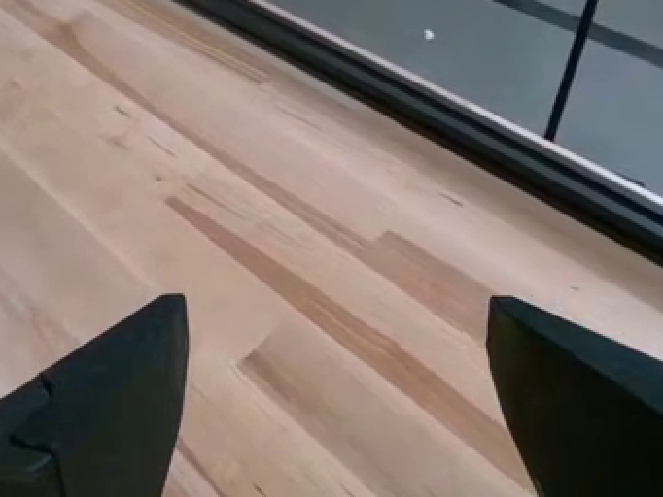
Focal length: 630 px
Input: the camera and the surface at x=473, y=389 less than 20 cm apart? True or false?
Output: false
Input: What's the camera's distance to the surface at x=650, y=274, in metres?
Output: 0.338 m, roughly.
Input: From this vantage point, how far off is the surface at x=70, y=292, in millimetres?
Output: It's about 343 mm away.
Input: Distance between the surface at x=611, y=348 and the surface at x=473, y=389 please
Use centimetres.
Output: Approximately 22.7 cm.
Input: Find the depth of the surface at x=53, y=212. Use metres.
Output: 0.376 m from the camera.
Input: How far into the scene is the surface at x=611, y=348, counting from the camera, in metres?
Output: 0.087 m, roughly.
